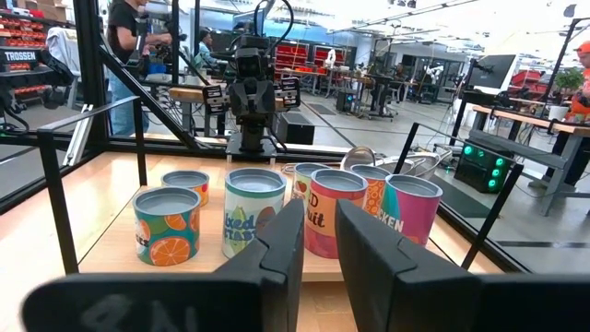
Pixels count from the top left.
<question>For this image, determine the depth of pixel <170, 147>. Round it.</question>
<answer>0.74 m</answer>
<question>How far is it from pixel <359, 180> over to pixel <508, 133>? Round it.</question>
<answer>3.59 m</answer>
<question>From the camera, how far is pixel <508, 133>? Round it.</question>
<answer>3.17 m</answer>
